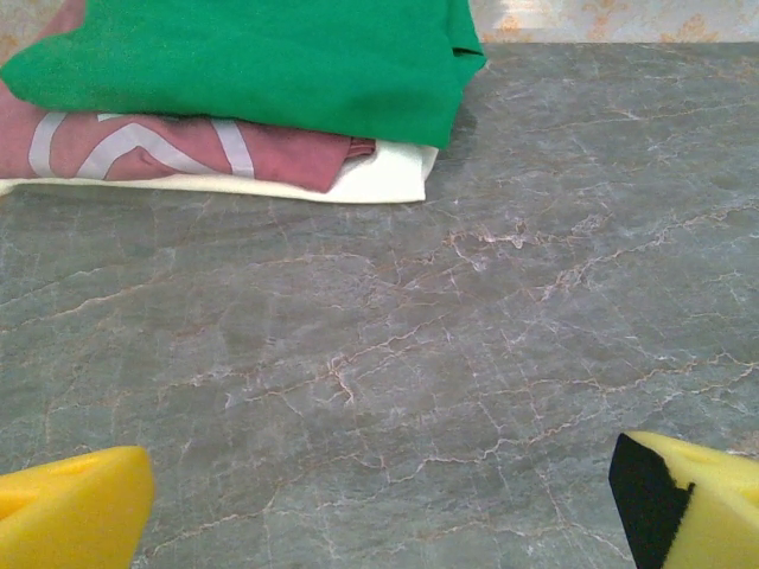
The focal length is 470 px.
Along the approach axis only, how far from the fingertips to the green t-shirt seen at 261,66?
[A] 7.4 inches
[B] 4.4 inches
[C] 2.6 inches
A
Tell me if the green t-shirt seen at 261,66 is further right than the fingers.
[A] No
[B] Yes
A
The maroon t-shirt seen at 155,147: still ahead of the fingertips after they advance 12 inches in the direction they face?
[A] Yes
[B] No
B
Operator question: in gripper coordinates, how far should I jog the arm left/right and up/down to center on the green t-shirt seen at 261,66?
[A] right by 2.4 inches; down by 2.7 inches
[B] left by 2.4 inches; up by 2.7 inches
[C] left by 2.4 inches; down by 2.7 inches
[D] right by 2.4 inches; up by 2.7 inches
B
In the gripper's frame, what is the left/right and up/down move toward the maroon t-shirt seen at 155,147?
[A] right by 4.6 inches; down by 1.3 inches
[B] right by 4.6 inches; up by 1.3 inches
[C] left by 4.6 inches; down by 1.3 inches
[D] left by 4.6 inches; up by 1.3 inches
D
